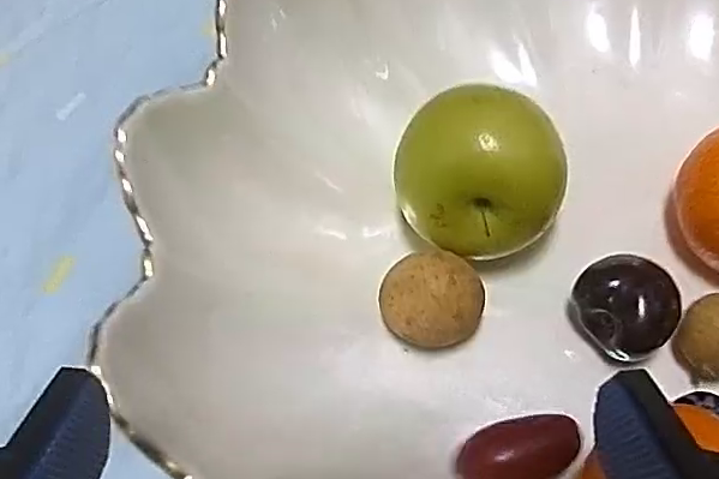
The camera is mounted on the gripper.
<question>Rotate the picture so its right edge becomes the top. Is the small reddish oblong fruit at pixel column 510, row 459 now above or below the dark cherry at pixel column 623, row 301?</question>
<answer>Below.</answer>
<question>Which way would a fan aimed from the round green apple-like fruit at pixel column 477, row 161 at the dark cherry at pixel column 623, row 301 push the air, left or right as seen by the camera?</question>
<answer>Right.</answer>
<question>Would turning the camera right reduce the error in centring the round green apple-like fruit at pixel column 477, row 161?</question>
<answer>Yes.</answer>
